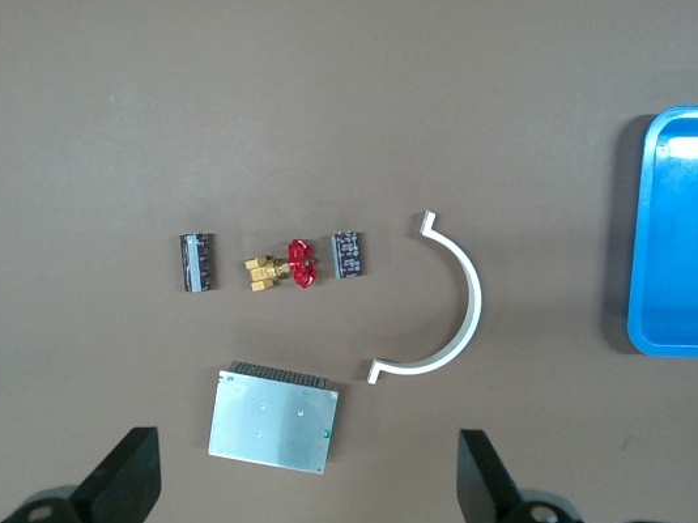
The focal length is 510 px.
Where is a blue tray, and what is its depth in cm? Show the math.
Position in the image: (692, 296)
Edge pixels: (690, 107), (690, 356)
Apparent size = 356 - 107 = 249 px
Physical size ≈ 26.0 cm
Depth = focal length · physical size / apparent size = 510 · 26.0 / 249 = 53.3 cm
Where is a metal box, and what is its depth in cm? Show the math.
Position in the image: (273, 413)
Edge pixels: (215, 406), (332, 427)
Apparent size = √((332 - 215)² + (427 - 406)²) = 119 px
Physical size ≈ 12.8 cm
Depth = focal length · physical size / apparent size = 510 · 12.8 / 119 = 54.9 cm
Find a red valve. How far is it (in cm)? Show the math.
Position in the image: (299, 254)
Edge pixels: (296, 239), (307, 286)
Apparent size = √((307 - 296)² + (286 - 239)²) = 48 px
Physical size ≈ 5.0 cm
Depth = focal length · physical size / apparent size = 510 · 5.0 / 48 = 53.1 cm
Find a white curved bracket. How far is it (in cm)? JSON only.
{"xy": [435, 361], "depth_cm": 55.3}
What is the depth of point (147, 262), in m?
0.565
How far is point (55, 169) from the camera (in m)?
0.552
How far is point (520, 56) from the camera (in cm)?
53.5
